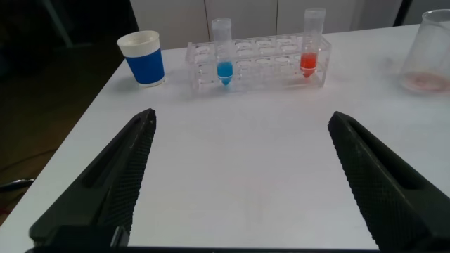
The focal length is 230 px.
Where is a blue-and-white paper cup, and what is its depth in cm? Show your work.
Pixel: (139, 46)
Edges: (136, 31), (144, 86)
Size in the image = √((144 - 136)² + (86 - 31)²) = 56 px
Physical size ≈ 10.7 cm
Distance = focal length · physical size / size in the image = 230 · 10.7 / 56 = 43.9 cm
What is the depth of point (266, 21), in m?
1.298
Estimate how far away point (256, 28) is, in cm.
132.2
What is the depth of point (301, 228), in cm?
22.1
